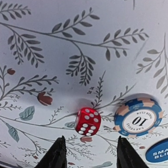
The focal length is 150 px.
- For my lab report, what is the width of the red die @ (87,121), in centimetres? Number only.
= 1.8
- distance camera the red die @ (87,121)
Use centimetres. Number only.
= 10.3
